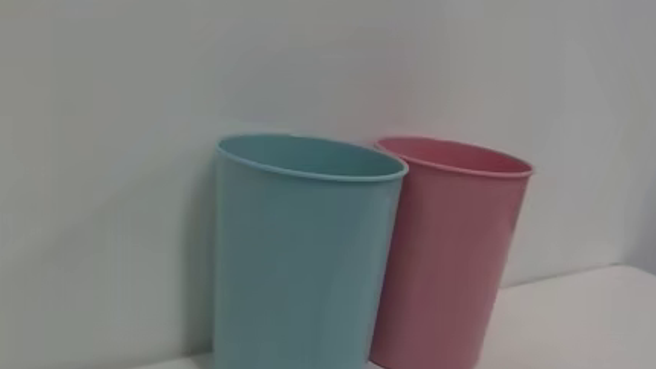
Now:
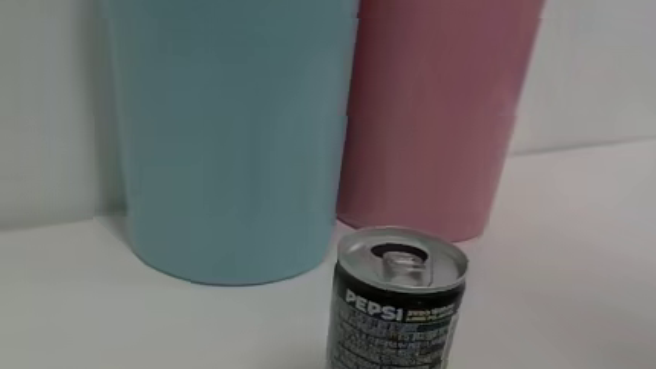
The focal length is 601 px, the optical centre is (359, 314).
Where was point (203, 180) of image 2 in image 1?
[284, 347]
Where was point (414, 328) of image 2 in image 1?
out of view
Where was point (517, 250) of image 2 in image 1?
out of view
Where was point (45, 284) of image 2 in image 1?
out of view
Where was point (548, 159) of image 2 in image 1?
[522, 291]
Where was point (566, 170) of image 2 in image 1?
[537, 301]
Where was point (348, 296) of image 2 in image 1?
out of view
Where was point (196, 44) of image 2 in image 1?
[289, 263]
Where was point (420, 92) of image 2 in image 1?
[432, 272]
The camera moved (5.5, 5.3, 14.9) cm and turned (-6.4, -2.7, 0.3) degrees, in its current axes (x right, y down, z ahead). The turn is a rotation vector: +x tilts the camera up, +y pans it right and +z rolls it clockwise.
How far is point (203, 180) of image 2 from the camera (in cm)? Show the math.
Match in image 1: (284, 347)
Lens distortion: small
With the camera's turn undone = (284, 347) rotated by (6.4, 2.7, -0.3) degrees = (313, 280)
Disparity in x = 313 - 203 = 110 px
Pixels from centre = 313 - 359 = -46 px
Depth = (focal length * move right - pixels from centre * move ahead) / disparity = (601 * 5.5 - (-46) * 14.9) / 110 = (3305.5 - (-685.4)) / 110 = 3990.9 / 110 = 36.3 cm
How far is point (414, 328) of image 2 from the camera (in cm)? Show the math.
Match in image 1: out of view, so can't triangulate
Depth ≈ 22.6 cm
